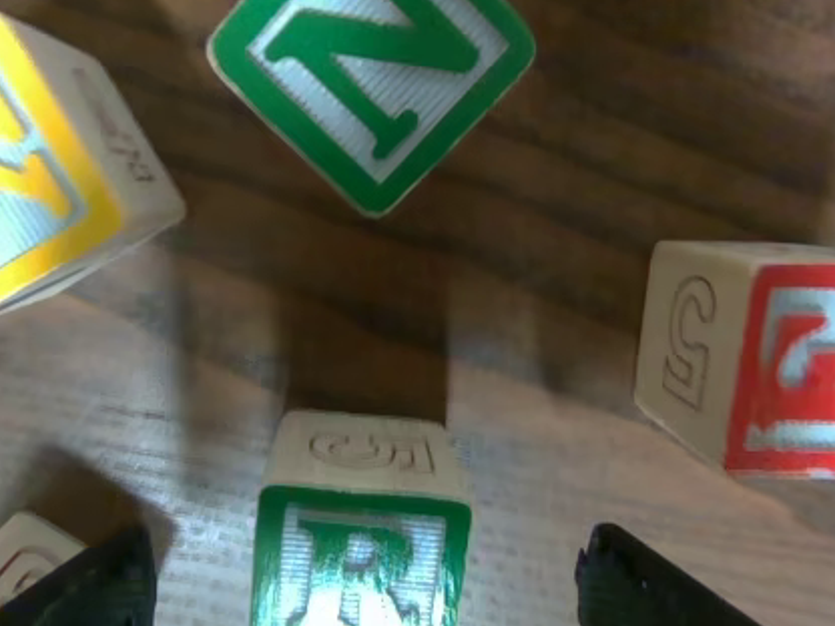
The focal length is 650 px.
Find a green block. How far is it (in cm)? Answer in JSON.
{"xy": [360, 552], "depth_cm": 9.2}
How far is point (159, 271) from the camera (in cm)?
11.4
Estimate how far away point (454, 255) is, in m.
0.113
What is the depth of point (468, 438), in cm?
12.1
